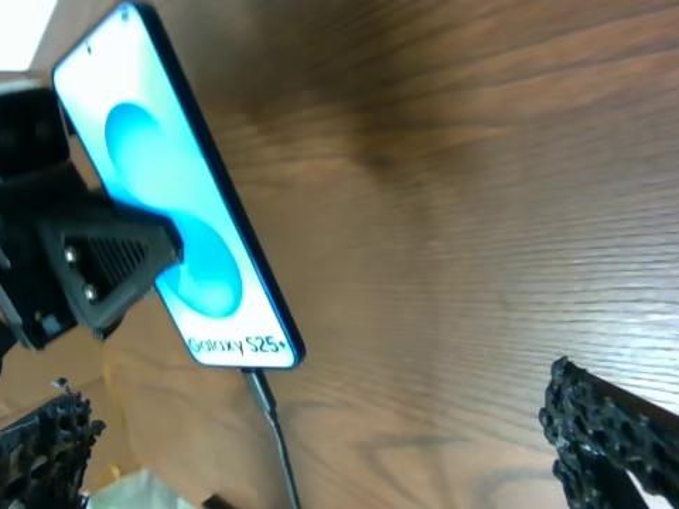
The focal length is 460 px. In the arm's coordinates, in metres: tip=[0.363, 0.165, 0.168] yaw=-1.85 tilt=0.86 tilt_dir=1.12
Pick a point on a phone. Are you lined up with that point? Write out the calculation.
Phone: at (122, 86)
Spot straight below the gripper: (598, 256)
Offset right in the image ≈ -0.126 m
Offset up in the image ≈ 0.070 m
Image right, in the arm's axes = (cos(yaw), sin(yaw)) = (cos(-1.85), sin(-1.85)) = (-0.276, -0.961)
Image up, in the arm's axes = (-sin(yaw), cos(yaw)) = (0.961, -0.276)
Move = offset right × image right + offset up × image up = -0.126 × (-0.276, -0.961) + 0.070 × (0.961, -0.276) = (0.102, 0.102) m
Goal = tip + move = (0.363, 0.165) + (0.102, 0.102) = (0.465, 0.267) m
Distance to move = √(0.102² + 0.102²) = 0.144 m
Lined up (within 0.02 m)? 0.144 ≥ 0.02, so no
